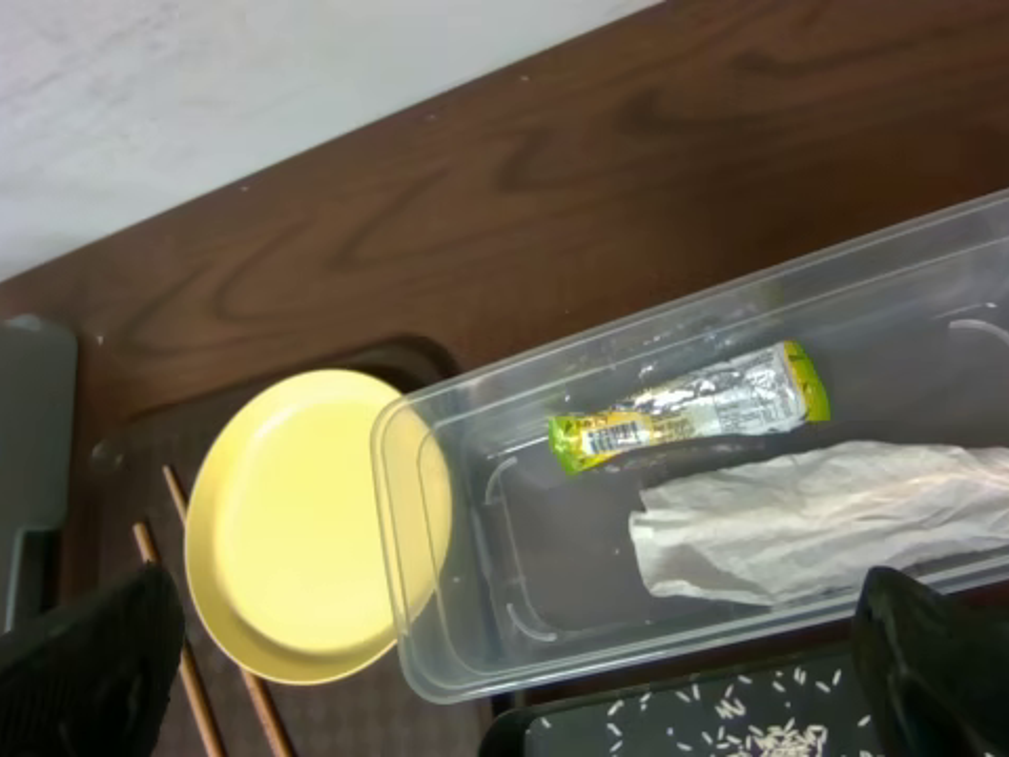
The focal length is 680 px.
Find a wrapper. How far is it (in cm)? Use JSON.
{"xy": [686, 411], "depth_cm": 33.7}
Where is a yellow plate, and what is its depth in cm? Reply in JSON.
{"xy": [297, 524], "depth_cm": 43.5}
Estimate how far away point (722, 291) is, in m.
0.302
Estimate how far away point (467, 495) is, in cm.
39.0
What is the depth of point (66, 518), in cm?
50.1
